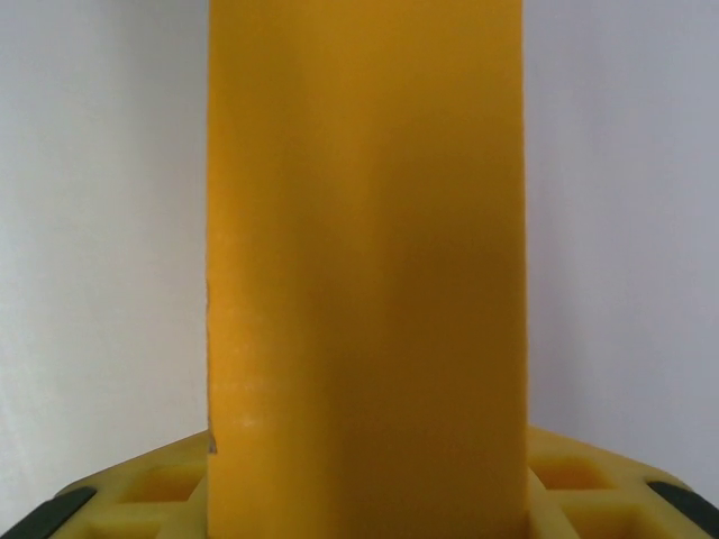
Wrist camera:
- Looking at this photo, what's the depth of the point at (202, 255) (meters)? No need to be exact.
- Depth: 0.14 meters.
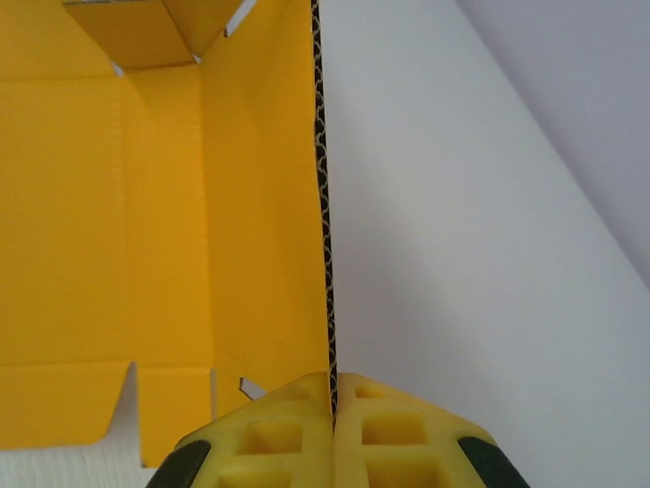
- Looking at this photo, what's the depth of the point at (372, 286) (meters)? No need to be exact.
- Depth: 0.31 meters.
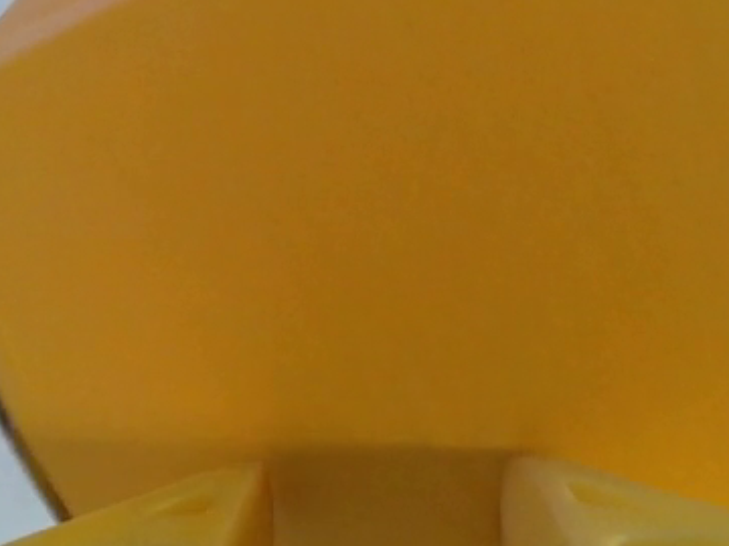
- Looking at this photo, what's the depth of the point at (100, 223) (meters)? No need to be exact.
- Depth: 0.09 meters.
